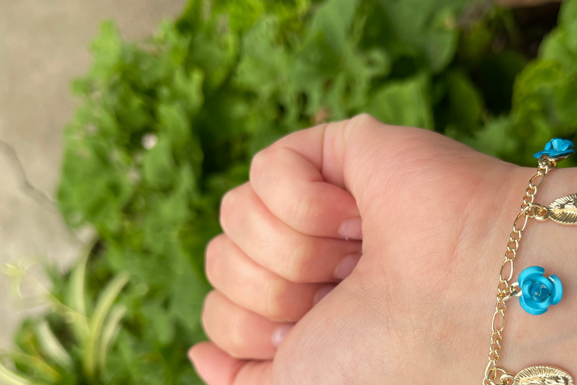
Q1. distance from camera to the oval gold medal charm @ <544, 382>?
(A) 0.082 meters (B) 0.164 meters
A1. B

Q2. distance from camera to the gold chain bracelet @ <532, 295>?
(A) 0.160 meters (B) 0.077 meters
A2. A

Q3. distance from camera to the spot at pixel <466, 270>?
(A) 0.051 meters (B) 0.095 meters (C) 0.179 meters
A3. C

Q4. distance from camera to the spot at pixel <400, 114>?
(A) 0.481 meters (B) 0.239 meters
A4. B

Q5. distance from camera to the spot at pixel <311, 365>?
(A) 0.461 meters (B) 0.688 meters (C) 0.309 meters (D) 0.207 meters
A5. D

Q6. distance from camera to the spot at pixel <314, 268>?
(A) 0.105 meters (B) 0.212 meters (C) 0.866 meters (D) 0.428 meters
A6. B

